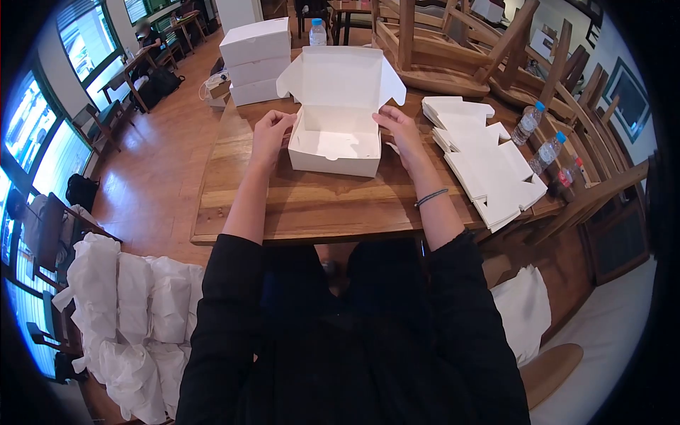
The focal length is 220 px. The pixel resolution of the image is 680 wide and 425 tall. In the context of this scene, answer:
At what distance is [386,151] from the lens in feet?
1.509

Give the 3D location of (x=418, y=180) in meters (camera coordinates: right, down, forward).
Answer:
(0.153, -0.046, 0.360)

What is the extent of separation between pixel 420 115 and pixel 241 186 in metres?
0.478

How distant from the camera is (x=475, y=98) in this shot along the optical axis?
0.554 metres

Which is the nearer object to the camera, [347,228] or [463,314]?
[463,314]

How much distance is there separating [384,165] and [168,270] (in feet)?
1.770

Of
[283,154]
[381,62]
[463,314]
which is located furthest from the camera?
[283,154]

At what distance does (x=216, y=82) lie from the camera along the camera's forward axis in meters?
1.335

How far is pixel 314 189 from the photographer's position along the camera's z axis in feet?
1.339

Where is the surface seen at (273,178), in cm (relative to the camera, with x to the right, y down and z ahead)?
(-11.7, -5.6, 42.6)

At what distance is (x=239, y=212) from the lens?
1.050 feet

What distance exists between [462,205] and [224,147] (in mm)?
547

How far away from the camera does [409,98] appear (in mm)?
548

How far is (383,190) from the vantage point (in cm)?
41.0

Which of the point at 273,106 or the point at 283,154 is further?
the point at 273,106

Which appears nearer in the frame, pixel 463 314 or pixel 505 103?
pixel 463 314

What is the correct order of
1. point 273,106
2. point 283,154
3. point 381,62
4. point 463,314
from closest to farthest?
1. point 463,314
2. point 381,62
3. point 283,154
4. point 273,106

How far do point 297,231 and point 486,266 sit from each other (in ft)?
2.146

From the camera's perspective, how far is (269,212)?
15.27 inches

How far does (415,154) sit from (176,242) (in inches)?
55.10

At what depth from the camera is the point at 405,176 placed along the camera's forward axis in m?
0.424

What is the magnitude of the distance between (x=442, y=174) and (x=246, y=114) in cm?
51.0

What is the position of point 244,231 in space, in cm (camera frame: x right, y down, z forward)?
(-13.7, 3.8, 32.0)
